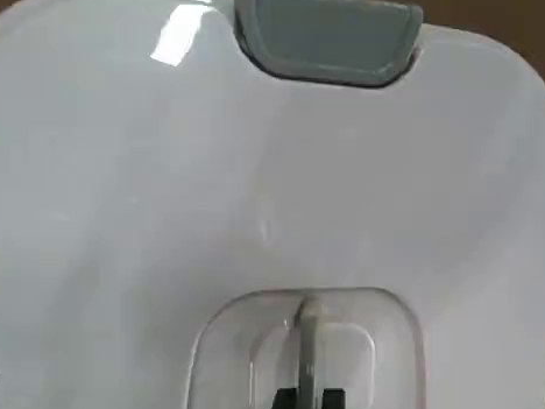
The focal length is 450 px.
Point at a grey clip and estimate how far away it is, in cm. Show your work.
Position in the image: (327, 33)
Opposite edges: (236, 12), (412, 58)
Apparent size = √((412 − 236)² + (58 − 12)²) = 182 px
Physical size ≈ 6.3 cm
Distance = focal length × physical size ÷ apparent size = 450 × 6.3 ÷ 182 = 15.6 cm
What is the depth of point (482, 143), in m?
0.182
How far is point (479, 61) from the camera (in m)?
0.176
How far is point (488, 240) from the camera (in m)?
0.190
